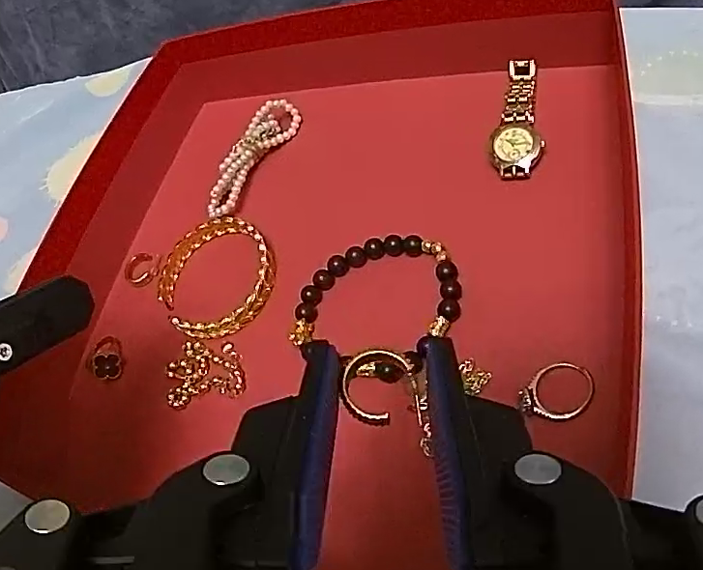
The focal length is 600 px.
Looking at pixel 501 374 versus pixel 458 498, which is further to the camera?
pixel 501 374

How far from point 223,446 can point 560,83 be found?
0.694 feet

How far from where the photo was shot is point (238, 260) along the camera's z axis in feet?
0.867

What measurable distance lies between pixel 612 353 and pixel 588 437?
0.098 ft

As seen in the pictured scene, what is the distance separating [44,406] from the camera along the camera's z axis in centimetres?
24.6

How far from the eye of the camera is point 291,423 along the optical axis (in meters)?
0.096

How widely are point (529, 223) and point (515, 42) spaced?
0.091 meters

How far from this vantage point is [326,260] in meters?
0.246

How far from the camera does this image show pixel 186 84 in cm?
32.0

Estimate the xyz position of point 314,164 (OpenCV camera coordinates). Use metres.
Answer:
(-0.018, -0.057, 0.277)

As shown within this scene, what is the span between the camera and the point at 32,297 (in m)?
0.166

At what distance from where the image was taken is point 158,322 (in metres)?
0.263

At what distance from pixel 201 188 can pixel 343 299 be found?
0.112m

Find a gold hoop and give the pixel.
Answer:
(372,381)

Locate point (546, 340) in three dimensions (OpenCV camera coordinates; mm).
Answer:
(66, 20, 194)

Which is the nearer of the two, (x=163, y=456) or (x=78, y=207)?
(x=163, y=456)

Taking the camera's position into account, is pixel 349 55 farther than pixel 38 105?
No

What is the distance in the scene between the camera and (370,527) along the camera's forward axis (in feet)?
0.607
